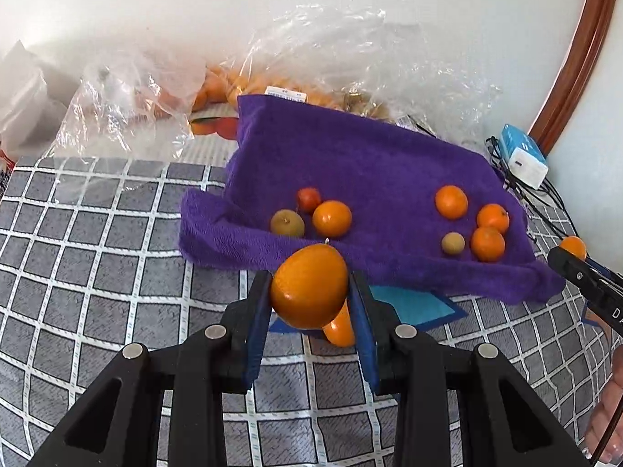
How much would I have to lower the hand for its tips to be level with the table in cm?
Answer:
Around 7 cm.
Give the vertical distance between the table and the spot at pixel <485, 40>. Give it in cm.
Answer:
Around 19 cm.
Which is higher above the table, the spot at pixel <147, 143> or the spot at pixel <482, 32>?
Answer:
The spot at pixel <482, 32>.
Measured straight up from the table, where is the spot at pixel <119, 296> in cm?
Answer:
Around 0 cm.
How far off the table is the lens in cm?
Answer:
Around 19 cm.
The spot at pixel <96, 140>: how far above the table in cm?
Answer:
Around 2 cm.
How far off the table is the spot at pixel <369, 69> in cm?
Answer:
Around 7 cm.
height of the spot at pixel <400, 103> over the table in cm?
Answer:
Around 5 cm.
